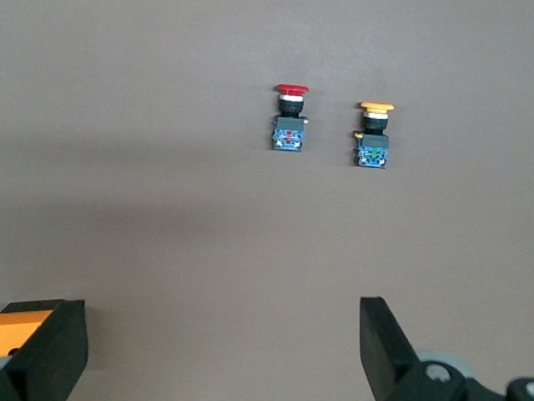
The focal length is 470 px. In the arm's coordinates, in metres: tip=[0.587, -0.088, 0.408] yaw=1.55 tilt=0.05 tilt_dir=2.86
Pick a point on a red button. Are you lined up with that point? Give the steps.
Red button: at (287, 118)
Where the gripper would land: (237, 164)
Error right in the picture ≈ 0.059 m
Error up in the picture ≈ 0.056 m
Picture right, in the arm's axes = (cos(yaw), sin(yaw)) = (cos(1.55), sin(1.55)) = (0.021, 1.000)
Picture up, in the arm's axes = (-sin(yaw), cos(yaw)) = (-1.000, 0.021)
Move = error right × picture right + error up × picture up = 0.059 × (0.021, 1.000) + 0.056 × (-1.000, 0.021) = (-0.055, 0.060) m
New position = tip + move = (0.587, -0.088) + (-0.055, 0.060) = (0.532, -0.028) m
Length of the move = √((-0.055)² + 0.060²) = 0.081 m
Lined up (within 0.02 m)? 0.081 ≥ 0.02, so no
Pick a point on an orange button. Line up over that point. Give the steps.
Orange button: at (373, 137)
Where the gripper would land: (237, 164)
Error right in the picture ≈ 0.161 m
Error up in the picture ≈ 0.032 m
Picture right, in the arm's axes = (cos(yaw), sin(yaw)) = (cos(1.55), sin(1.55)) = (0.021, 1.000)
Picture up, in the arm's axes = (-sin(yaw), cos(yaw)) = (-1.000, 0.021)
Move = error right × picture right + error up × picture up = 0.161 × (0.021, 1.000) + 0.032 × (-1.000, 0.021) = (-0.029, 0.162) m
New position = tip + move = (0.587, -0.088) + (-0.029, 0.162) = (0.558, 0.074) m
Length of the move = √((-0.029)² + 0.162²) = 0.165 m
Lined up to begin with (within 0.02 m)? 0.165 ≥ 0.02, so no
